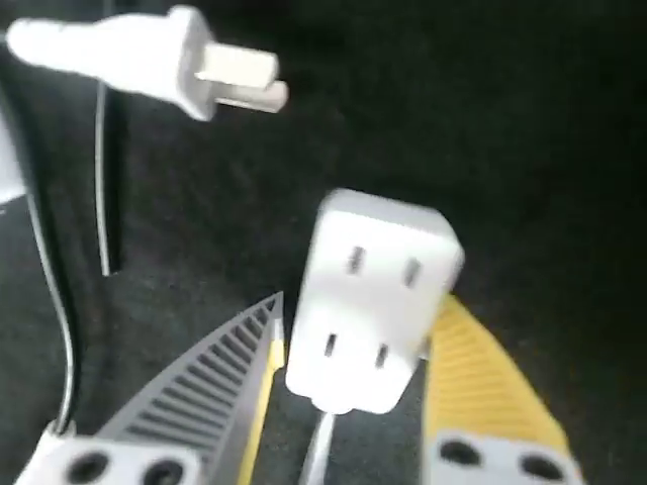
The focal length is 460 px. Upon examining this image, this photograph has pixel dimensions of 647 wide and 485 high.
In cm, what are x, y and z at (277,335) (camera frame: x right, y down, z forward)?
(-0.8, 2.4, 11.0)

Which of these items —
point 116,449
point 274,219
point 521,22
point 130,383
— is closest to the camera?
point 116,449

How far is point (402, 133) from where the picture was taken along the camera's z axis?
103mm

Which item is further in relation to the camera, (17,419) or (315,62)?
(17,419)

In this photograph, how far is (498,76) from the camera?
9.7cm

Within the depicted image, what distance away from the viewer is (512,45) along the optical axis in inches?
3.71

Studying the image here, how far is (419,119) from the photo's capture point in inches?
3.99

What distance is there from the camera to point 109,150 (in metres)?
0.110

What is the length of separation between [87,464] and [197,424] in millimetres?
18

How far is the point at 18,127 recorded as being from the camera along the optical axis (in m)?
0.110

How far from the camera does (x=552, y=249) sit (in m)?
0.109

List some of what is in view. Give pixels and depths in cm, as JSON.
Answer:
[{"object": "loose two-prong plug", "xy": [152, 60], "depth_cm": 8.4}, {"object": "white outlet socket block", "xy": [370, 274], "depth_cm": 9.5}]

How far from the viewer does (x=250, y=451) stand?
0.292ft

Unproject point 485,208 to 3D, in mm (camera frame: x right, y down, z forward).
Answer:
(40, -6, 107)

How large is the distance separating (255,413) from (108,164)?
0.223 ft

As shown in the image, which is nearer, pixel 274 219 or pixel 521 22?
pixel 521 22

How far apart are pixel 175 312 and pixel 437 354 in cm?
7.0

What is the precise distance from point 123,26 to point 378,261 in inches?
2.57
